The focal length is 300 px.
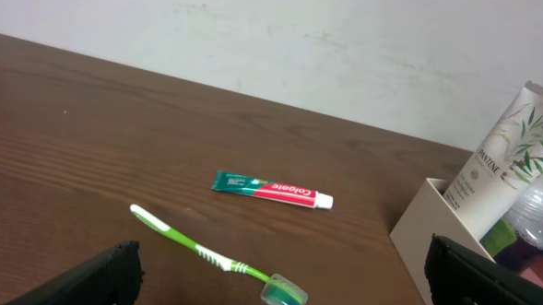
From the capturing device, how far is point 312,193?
369 mm

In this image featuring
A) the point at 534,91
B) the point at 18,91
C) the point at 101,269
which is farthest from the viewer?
the point at 18,91

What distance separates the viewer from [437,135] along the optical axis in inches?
24.92

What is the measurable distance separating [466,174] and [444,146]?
15.98 inches

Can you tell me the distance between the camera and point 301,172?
1.418 feet

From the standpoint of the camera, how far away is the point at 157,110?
0.486 meters

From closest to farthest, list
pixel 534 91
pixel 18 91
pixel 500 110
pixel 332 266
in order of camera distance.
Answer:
pixel 534 91 < pixel 332 266 < pixel 18 91 < pixel 500 110

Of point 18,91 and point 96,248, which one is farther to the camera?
point 18,91

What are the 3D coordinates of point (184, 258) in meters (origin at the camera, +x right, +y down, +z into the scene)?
(-0.080, 0.098, 0.278)

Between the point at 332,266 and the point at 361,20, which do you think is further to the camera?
the point at 361,20

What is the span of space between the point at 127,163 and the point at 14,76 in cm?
28.7

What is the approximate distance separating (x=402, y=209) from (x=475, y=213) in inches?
6.13

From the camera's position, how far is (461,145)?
0.641m

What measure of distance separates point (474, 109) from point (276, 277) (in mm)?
560

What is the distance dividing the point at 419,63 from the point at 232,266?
0.502m

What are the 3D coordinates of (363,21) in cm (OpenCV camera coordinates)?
(16.4, -23.3, 52.4)

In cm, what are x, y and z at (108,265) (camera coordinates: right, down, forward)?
(-4.3, 3.0, 8.0)

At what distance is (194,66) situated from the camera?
594 millimetres

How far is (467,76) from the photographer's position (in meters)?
0.561

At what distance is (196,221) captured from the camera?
31.7cm

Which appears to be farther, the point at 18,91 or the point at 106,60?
the point at 106,60

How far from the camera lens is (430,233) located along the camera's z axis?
29.3 cm

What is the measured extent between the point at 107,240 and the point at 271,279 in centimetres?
15.4
